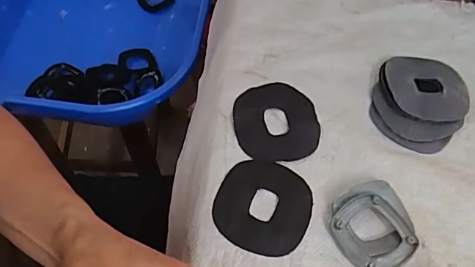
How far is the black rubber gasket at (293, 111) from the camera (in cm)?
38.3
